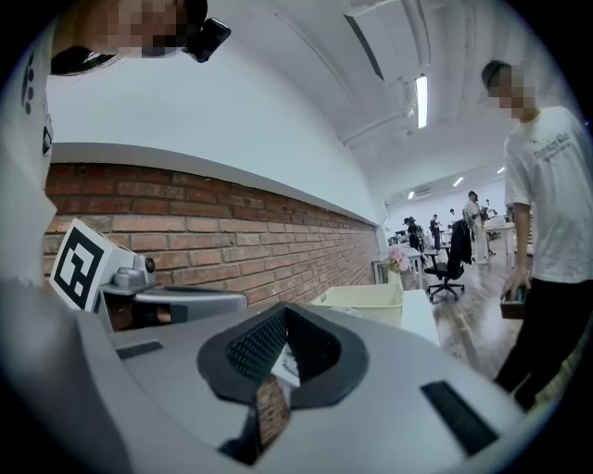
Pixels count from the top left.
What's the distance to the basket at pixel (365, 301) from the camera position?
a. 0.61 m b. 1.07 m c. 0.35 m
a. 0.61 m
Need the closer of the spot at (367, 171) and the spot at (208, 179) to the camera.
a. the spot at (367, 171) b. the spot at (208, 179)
b. the spot at (208, 179)
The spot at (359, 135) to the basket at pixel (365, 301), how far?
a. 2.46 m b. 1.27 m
a. 2.46 m
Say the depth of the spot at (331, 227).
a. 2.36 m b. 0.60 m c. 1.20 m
c. 1.20 m
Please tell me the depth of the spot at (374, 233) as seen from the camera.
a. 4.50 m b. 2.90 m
b. 2.90 m
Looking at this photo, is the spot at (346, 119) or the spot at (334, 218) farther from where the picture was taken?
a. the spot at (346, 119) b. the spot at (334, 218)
a. the spot at (346, 119)
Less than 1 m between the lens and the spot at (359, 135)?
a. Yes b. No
b. No
